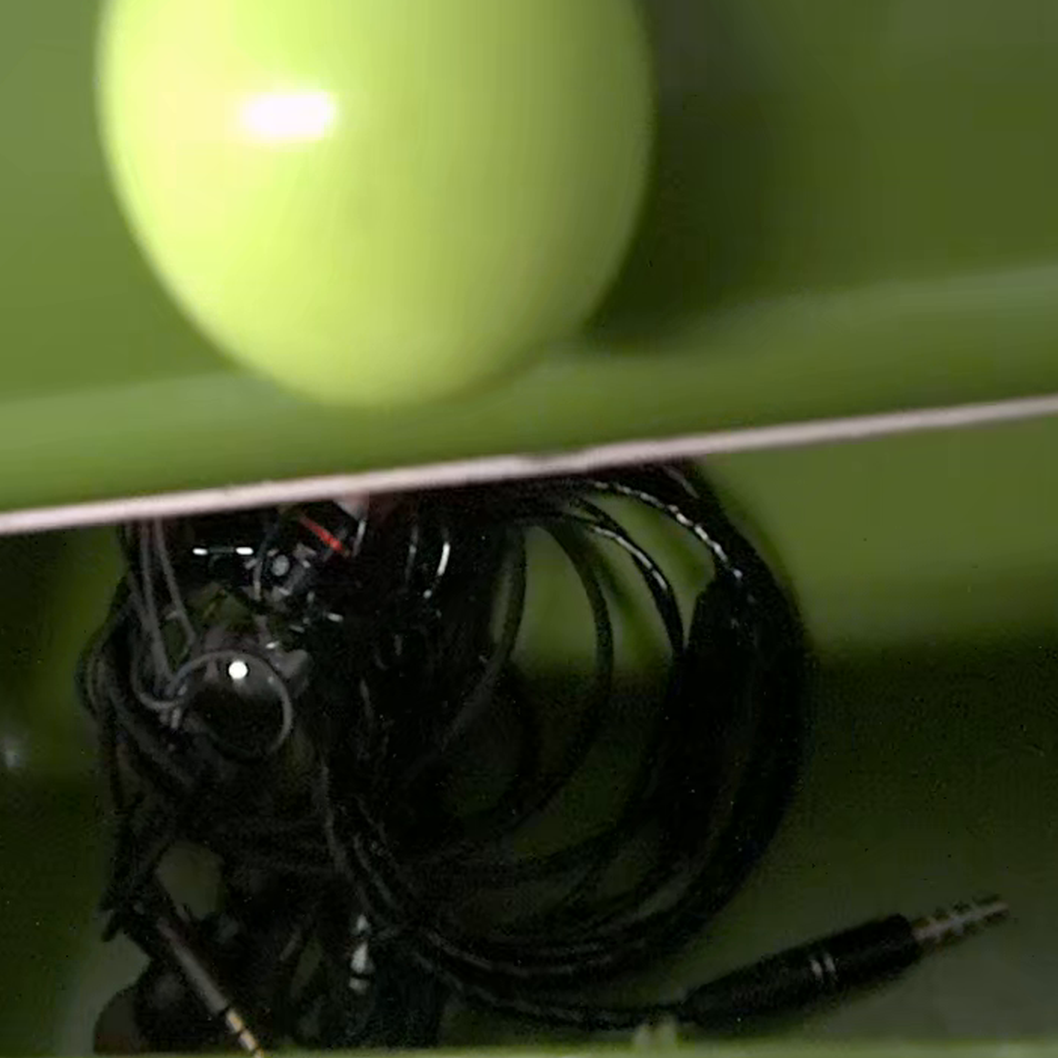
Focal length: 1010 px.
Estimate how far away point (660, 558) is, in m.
0.161
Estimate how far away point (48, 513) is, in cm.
8.6
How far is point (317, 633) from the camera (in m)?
0.143
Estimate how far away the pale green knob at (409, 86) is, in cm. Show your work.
Physical size ≈ 2.3 cm
Endpoints: (100, 112), (648, 66)
Size in pixels = √((648 - 100)² + (112 - 66)²) = 550 px
Distance from the camera = focal length × physical size / size in pixels = 1010 × 2.3 / 550 = 4.2 cm
